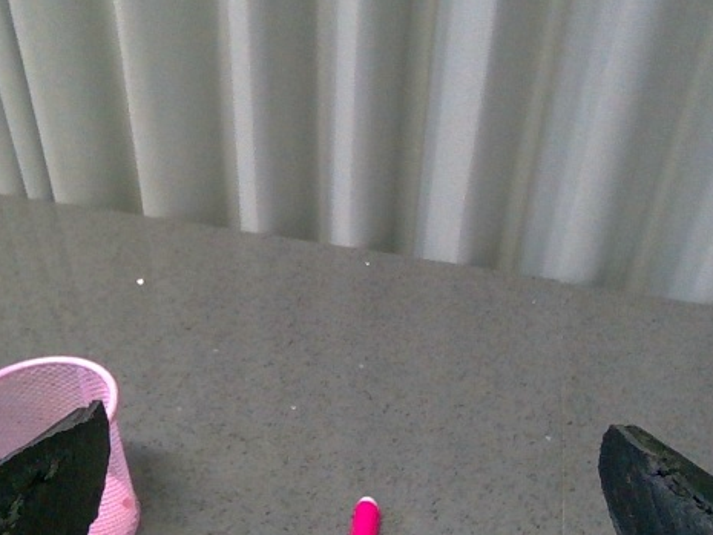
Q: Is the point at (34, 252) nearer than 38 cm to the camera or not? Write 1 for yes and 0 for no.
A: 0
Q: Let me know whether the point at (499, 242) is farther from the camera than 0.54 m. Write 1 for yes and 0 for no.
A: 1
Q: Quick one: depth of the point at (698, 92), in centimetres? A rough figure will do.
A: 59 cm
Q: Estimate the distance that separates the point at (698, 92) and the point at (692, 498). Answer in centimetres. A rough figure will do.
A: 60 cm
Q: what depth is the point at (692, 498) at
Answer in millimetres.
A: 81 mm
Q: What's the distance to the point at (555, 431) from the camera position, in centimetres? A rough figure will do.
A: 45 cm
